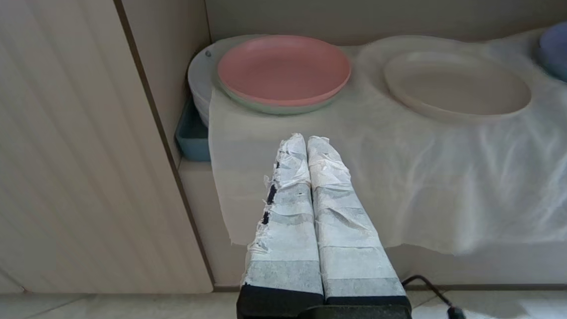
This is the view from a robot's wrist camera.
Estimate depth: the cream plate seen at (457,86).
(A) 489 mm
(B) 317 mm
(A) 489 mm
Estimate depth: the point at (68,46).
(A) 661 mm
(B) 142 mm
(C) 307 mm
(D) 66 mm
(C) 307 mm
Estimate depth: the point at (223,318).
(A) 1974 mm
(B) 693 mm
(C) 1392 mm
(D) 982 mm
(B) 693 mm
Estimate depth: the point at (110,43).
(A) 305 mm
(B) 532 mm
(A) 305 mm
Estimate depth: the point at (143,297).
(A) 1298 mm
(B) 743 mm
(B) 743 mm
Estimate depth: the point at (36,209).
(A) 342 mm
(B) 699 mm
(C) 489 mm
(C) 489 mm
